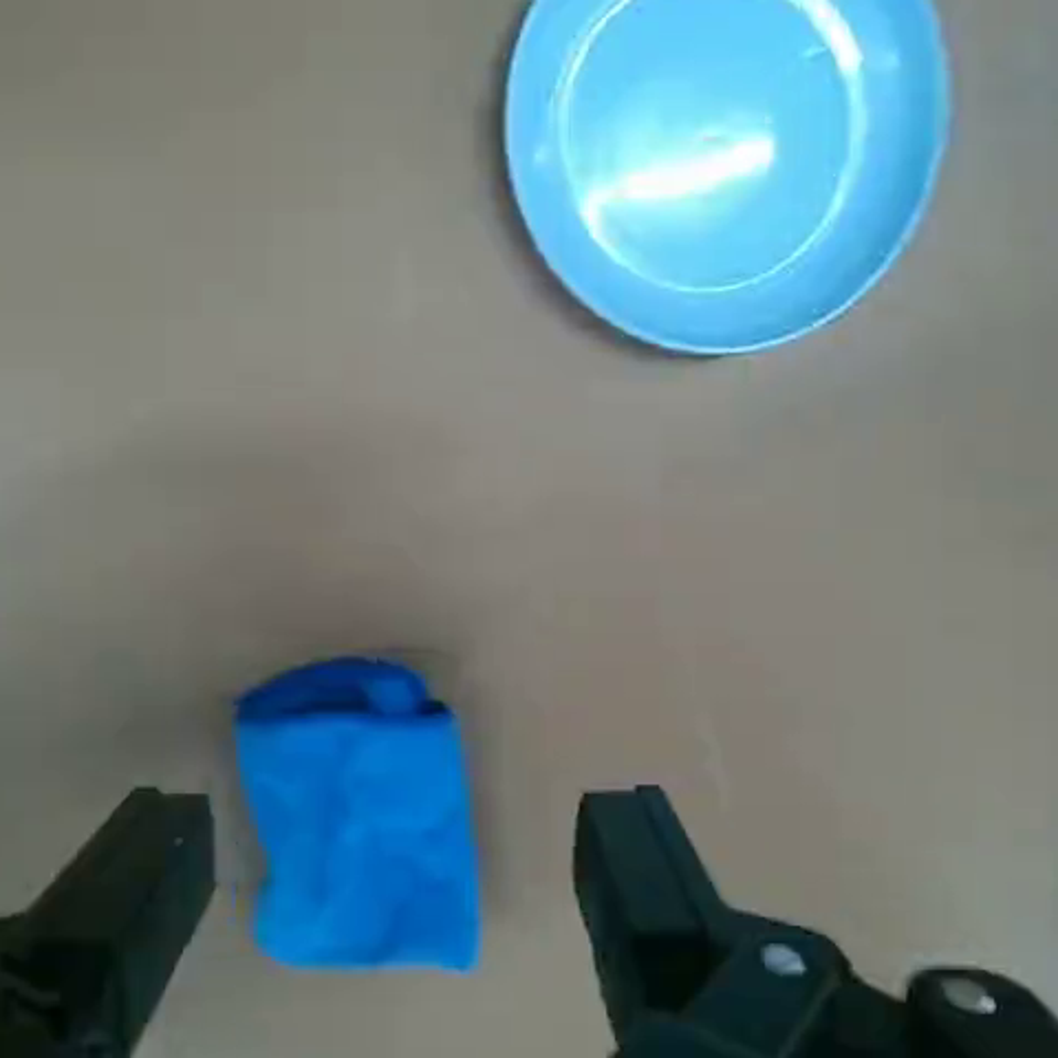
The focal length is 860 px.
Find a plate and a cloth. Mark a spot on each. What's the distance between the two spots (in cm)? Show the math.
Plate: pixel (728, 159), depth ~ 39.2 cm
Cloth: pixel (358, 814), depth ~ 41.0 cm
Difference across the image ~ 35.3 cm
Depth difference = 41.0 - 39.2 = 1.8 cm
Straight-line distance = sqrt(difference across the image**2 + depth difference**2) = sqrt(35.3**2 + 1.8**2) = 35.3 cm
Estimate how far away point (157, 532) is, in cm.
41.1
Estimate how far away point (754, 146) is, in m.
0.391
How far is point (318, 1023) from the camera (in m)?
0.475
